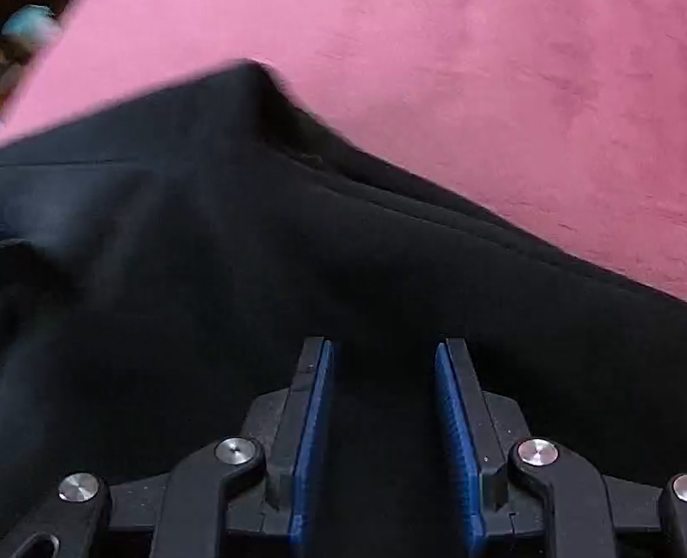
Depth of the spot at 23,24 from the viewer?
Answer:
The spot at 23,24 lies at roughly 39.3 inches from the camera.
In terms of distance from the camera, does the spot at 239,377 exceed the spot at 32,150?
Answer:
no
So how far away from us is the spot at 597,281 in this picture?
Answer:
From where the picture was taken, the spot at 597,281 is about 5.1 inches away.
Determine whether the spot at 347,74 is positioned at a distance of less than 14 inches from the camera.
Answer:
yes
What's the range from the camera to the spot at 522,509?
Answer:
Seen from the camera, the spot at 522,509 lies at a depth of 2.8 inches.
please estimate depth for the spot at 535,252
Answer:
The z-distance from the camera to the spot at 535,252 is 5.5 inches.
